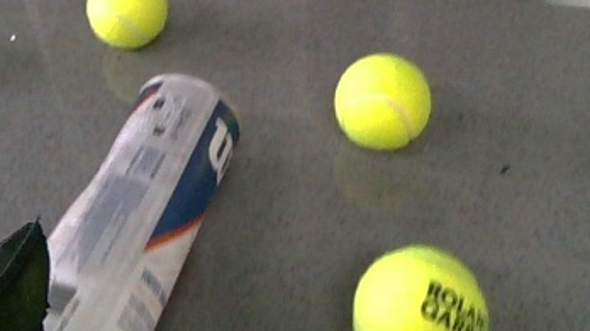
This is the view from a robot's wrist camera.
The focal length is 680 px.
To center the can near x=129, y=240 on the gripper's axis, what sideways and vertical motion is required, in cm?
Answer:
Shift 8.1 cm to the left and 17.4 cm down.
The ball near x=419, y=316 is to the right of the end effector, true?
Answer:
Yes
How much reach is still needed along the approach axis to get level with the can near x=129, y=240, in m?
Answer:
Roughly 0.193 m.
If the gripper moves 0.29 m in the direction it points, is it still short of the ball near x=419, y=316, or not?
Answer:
No
